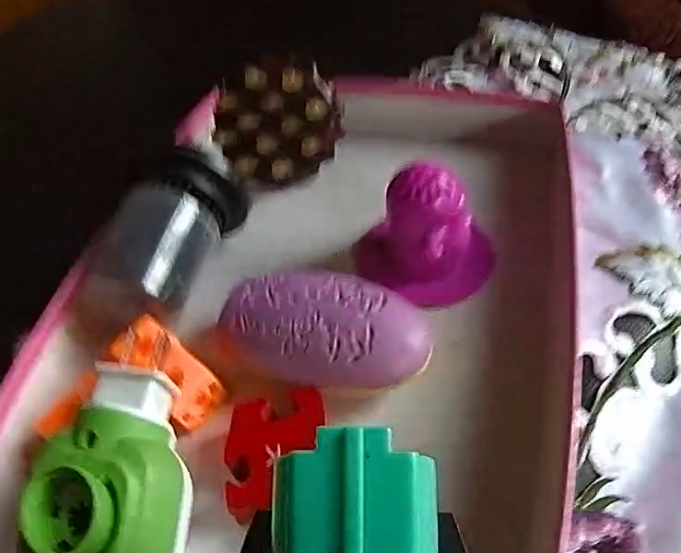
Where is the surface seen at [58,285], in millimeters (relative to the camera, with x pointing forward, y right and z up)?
(259, -140, 0)

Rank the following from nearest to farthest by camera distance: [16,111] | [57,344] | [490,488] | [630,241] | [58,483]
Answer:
1. [58,483]
2. [490,488]
3. [57,344]
4. [630,241]
5. [16,111]

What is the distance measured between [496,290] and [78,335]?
0.562ft

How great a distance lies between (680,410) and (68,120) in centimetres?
42.5

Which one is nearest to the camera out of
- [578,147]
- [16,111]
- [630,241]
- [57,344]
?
[57,344]

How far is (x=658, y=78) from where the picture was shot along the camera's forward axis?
1.029 feet

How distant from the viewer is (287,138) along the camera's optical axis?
260 mm

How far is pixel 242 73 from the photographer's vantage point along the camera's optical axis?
25.4 cm

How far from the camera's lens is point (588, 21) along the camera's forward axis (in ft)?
1.87

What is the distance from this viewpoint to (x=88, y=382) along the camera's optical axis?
18.9 centimetres

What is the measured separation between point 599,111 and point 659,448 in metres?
0.21

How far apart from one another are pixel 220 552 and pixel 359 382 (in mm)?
70

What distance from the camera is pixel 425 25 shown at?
41.0cm

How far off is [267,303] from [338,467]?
11.0 centimetres

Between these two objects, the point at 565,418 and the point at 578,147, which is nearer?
the point at 565,418

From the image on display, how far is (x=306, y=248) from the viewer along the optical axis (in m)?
0.25

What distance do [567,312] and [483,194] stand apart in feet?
0.31

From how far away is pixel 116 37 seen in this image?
496 millimetres

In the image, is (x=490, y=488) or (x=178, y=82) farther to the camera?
(x=178, y=82)

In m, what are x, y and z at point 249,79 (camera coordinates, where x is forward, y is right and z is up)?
(0.252, -0.042, 0.093)

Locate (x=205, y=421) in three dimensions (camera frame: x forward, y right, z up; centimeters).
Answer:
(19.2, -4.8, -5.0)

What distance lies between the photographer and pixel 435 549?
8.5cm
